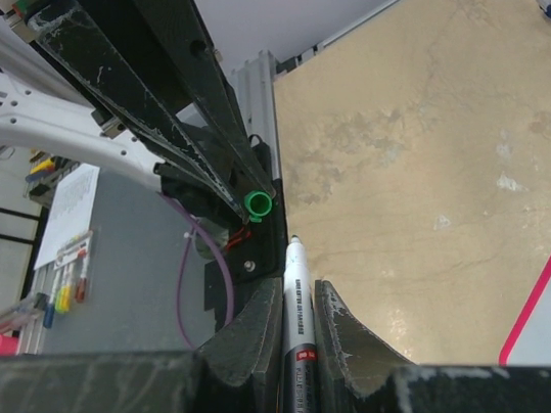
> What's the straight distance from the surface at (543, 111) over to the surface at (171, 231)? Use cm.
50.8 centimeters
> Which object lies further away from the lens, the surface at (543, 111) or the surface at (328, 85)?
The surface at (328, 85)
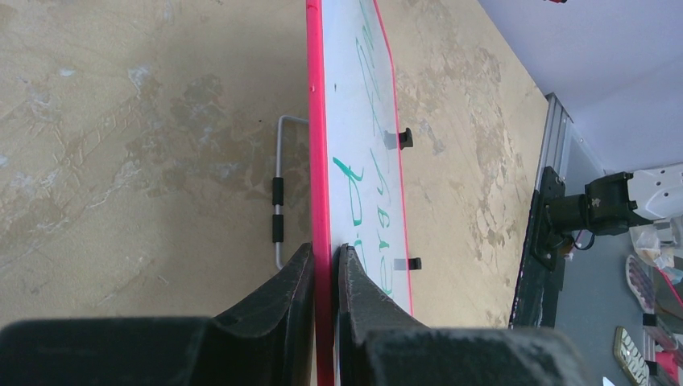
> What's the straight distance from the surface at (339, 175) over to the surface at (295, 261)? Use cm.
4.9 centimeters
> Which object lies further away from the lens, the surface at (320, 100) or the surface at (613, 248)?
The surface at (613, 248)
